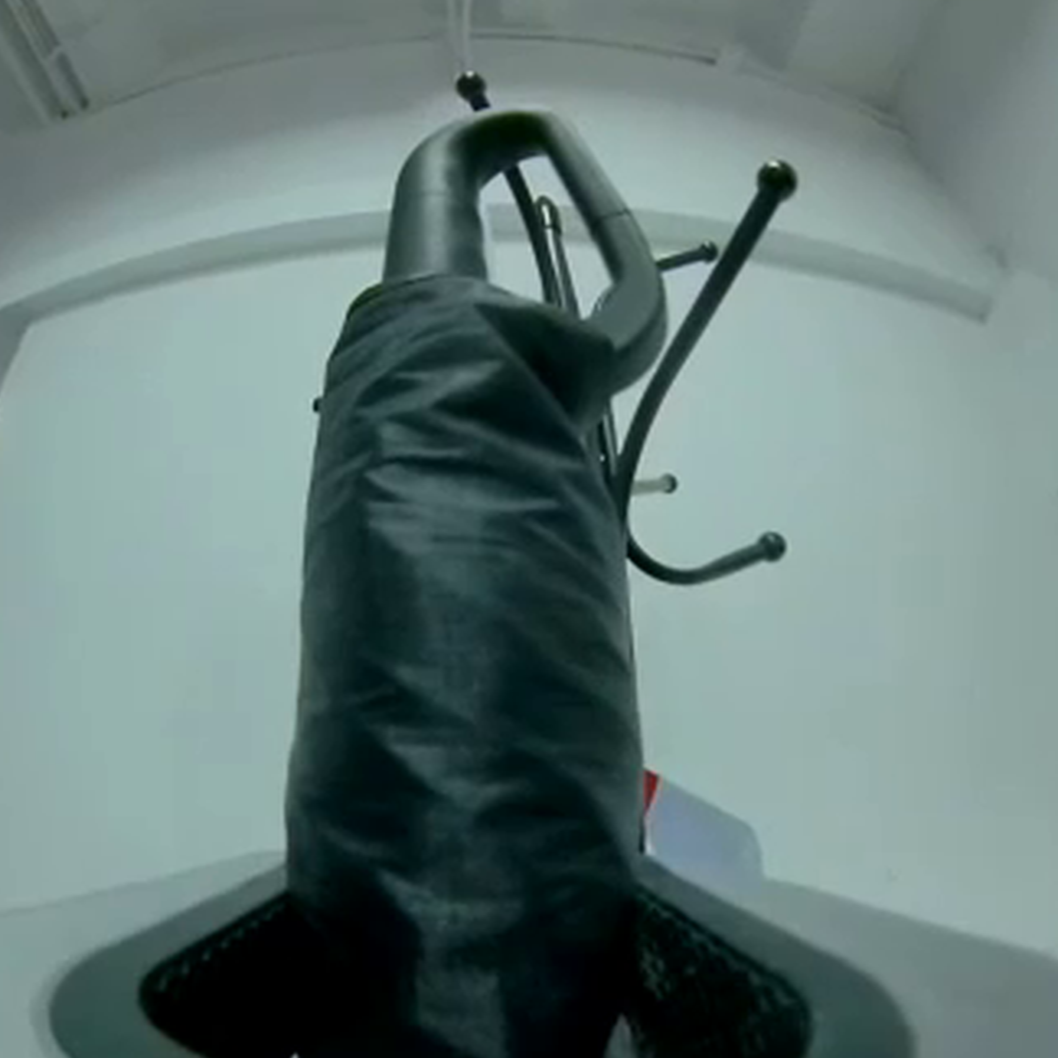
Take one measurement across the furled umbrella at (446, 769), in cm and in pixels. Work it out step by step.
Real size: about 6.5 cm
Edges: (290, 763), (639, 778)
Apparent size = sqrt((639 - 290)^2 + (778 - 763)^2) = 349 px
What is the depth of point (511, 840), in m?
0.07
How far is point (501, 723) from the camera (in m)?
0.08
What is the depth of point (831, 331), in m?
0.80
